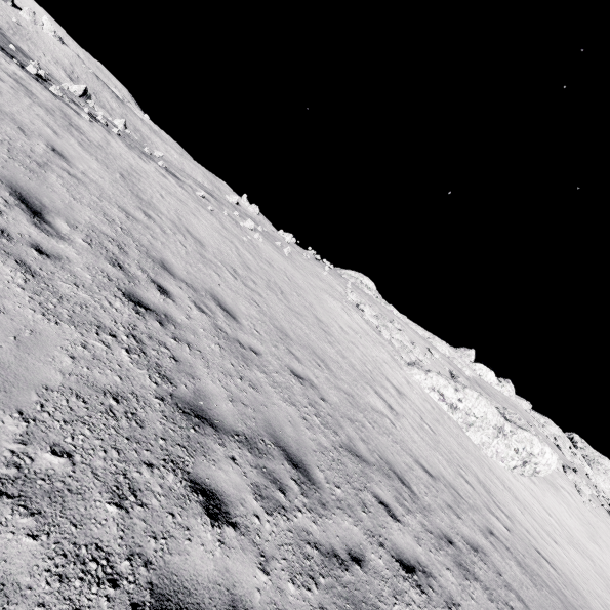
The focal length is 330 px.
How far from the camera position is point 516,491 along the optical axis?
1780cm

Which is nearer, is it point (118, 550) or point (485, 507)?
point (118, 550)

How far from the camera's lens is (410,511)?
6.80m

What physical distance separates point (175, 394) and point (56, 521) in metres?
2.01

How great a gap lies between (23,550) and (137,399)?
1.71 meters

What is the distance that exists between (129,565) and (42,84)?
59.0 ft

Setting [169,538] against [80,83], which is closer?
[169,538]

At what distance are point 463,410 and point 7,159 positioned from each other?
21.9 metres

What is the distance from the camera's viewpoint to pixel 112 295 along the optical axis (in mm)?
4837

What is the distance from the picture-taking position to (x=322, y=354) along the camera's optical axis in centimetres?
1135

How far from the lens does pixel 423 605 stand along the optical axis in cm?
458

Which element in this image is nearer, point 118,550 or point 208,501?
point 118,550

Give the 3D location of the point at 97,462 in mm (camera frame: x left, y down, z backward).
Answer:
(1693, 1287, -2701)

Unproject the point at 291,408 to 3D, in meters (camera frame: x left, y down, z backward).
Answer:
(0.26, 2.00, -6.39)

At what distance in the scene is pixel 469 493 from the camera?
11.5 meters

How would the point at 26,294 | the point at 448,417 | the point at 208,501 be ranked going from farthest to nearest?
1. the point at 448,417
2. the point at 26,294
3. the point at 208,501

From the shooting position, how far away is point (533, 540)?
43.3 feet

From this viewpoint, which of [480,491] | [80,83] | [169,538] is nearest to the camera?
[169,538]

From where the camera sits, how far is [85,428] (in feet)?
9.40

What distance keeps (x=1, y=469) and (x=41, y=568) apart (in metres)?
0.69

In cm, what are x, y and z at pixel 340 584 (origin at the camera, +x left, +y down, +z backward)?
(-40, 312, -370)

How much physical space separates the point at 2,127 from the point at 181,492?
8.32m

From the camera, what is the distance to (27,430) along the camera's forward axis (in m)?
2.50
